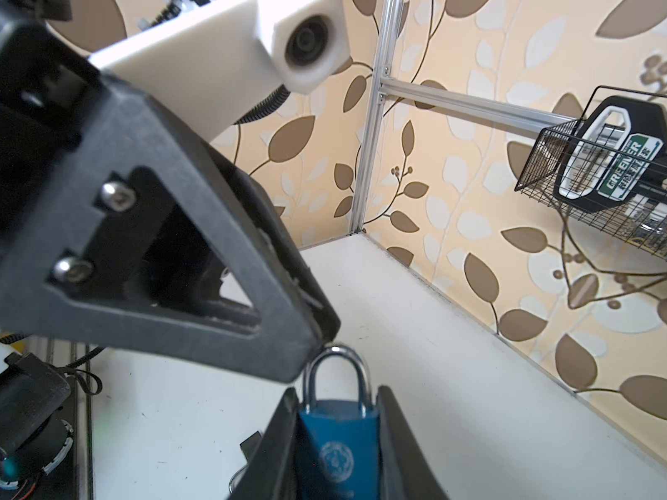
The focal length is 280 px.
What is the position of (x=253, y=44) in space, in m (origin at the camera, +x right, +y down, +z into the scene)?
(-0.028, -0.067, 0.097)

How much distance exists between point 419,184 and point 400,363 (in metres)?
0.433

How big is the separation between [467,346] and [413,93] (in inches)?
22.45

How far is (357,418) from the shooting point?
0.236 feet

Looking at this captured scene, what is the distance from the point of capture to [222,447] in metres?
0.401

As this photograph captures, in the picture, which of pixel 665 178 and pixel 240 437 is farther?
pixel 240 437

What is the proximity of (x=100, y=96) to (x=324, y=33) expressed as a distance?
0.263 feet

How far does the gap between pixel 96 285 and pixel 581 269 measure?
673 mm

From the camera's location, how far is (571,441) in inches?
18.16

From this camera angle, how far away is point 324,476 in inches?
2.74

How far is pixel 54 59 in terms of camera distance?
0.224ft

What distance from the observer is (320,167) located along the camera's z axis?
0.799m

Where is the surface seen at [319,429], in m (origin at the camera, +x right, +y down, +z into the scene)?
(-0.003, 0.042, 0.071)

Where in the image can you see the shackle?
(335,368)

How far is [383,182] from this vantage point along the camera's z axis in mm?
848

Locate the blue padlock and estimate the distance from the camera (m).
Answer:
(337, 442), 0.070 m

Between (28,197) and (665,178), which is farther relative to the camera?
(665,178)

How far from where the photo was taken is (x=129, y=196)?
0.076 metres

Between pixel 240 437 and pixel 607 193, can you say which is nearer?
pixel 607 193
